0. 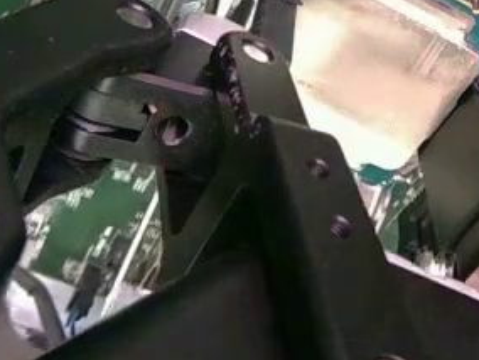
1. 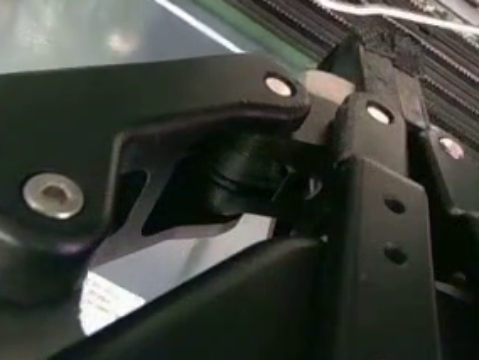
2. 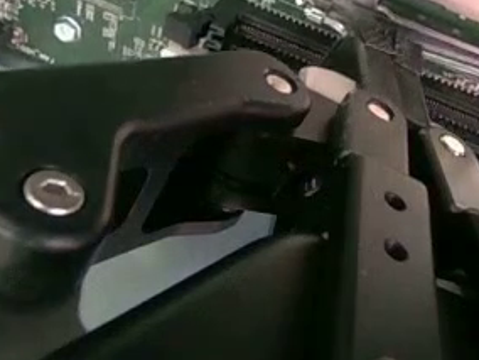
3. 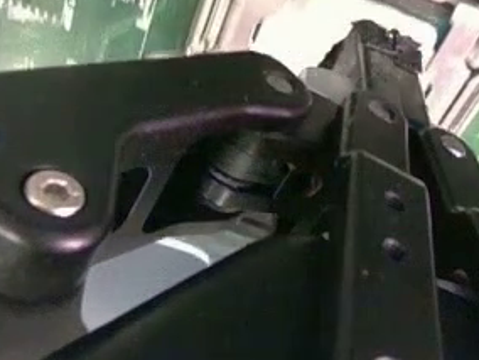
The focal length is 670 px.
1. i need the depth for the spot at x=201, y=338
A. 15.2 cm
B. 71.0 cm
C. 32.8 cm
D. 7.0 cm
D
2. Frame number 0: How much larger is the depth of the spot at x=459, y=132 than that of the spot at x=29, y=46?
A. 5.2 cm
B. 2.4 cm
A
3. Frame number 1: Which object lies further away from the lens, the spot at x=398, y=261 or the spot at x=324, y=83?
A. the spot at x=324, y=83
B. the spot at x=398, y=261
A
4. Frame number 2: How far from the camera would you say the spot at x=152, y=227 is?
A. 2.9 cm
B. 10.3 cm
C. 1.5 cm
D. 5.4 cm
B
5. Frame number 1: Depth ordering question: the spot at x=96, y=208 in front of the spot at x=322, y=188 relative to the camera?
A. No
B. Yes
B
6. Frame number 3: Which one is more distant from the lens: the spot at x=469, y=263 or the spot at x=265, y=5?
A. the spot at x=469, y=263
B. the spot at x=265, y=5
B
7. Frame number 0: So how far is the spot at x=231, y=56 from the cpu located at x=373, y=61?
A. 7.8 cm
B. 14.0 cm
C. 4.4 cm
C
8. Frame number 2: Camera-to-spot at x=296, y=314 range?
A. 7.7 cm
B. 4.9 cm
A
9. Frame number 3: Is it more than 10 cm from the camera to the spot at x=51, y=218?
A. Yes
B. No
B
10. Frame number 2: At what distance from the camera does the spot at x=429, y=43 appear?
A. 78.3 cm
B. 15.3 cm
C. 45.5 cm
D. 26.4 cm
B
